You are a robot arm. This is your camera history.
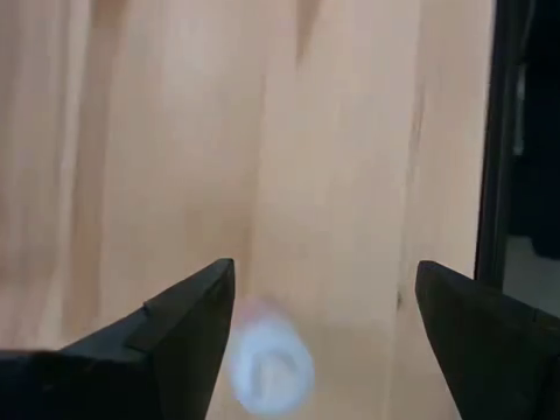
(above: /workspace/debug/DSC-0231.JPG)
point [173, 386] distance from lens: 6.5 centimeters
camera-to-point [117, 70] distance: 20.0 centimeters
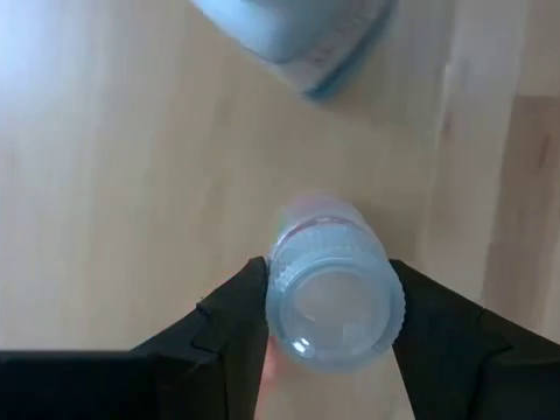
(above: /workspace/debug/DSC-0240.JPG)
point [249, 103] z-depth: 15.5 centimeters
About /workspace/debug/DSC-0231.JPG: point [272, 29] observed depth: 21.6 centimeters
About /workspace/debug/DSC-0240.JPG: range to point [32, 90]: 17.8 centimeters
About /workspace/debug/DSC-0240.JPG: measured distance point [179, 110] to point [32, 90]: 7.3 centimeters
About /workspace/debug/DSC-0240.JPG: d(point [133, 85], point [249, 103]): 5.4 centimeters
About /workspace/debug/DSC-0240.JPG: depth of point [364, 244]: 8.7 centimeters
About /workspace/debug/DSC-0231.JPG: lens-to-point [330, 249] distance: 22.5 centimeters
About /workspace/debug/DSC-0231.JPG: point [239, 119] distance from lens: 21.3 centimeters
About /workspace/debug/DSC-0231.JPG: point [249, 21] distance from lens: 21.4 centimeters
